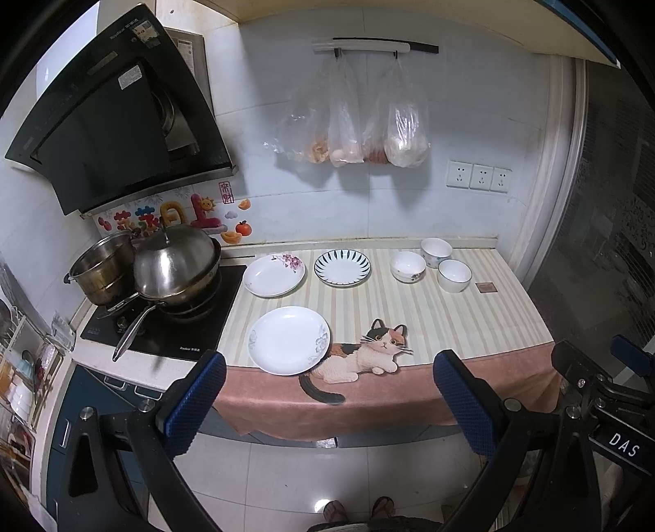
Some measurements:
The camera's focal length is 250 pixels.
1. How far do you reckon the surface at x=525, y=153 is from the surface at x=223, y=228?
112.9 centimetres.
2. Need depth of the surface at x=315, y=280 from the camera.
78.1 centimetres.
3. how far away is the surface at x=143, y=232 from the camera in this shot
80.1 centimetres.
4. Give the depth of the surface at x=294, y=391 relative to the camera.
50.1 centimetres.
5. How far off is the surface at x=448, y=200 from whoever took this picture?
75.9 centimetres.
